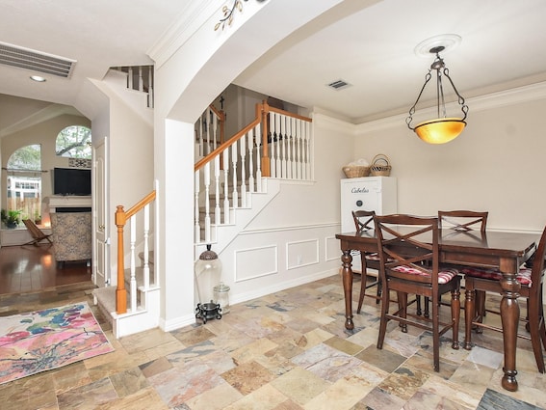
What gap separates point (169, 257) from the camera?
2843mm

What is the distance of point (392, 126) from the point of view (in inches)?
188

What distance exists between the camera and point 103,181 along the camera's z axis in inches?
158

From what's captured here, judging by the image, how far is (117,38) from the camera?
266 centimetres

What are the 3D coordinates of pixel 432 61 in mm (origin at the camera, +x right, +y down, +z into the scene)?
(1624, -1455, 3095)

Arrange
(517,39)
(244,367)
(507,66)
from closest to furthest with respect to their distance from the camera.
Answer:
(244,367) < (517,39) < (507,66)

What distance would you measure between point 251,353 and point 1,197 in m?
10.2

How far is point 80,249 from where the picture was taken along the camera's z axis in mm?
5272

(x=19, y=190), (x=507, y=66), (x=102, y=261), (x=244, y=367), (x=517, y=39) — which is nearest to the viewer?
(x=244, y=367)

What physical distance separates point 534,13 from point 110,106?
422cm

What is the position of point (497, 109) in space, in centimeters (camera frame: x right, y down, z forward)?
(279, -119, 379)

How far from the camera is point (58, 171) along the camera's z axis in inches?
349

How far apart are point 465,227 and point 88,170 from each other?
33.0 feet

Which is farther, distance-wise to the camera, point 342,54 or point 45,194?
point 45,194

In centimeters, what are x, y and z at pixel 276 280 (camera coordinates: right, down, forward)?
(5, 99, 403)

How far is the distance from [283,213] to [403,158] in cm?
210

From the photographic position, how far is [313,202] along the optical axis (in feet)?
14.9

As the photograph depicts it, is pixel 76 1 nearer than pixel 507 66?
Yes

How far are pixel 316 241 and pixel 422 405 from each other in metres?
2.94

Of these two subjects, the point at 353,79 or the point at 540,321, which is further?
the point at 353,79

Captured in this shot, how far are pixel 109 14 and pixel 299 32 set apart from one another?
1485 mm

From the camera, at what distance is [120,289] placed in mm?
2748

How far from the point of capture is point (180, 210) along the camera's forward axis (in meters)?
2.90
